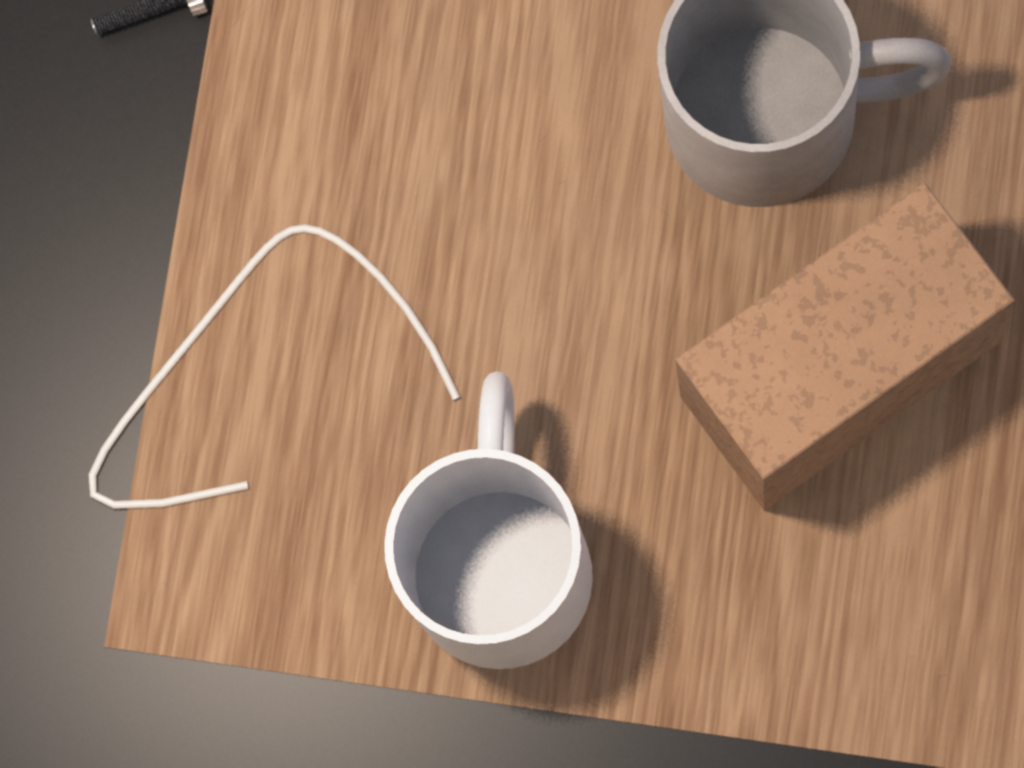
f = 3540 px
Distance between the box at (x=844, y=346) and the bolt at (x=142, y=12) please
I need it in m.

0.33 meters

The box at (x=844, y=346) is how far from the camera? I need it in m.

1.33 meters

Taking depth into account, what's the distance between the mug at (x=490, y=548) and the surface at (x=69, y=316)? I need it in m.

0.20 meters

How far off is the bolt at (x=142, y=12) from whoever took this picture? I need it in m.

1.45 meters

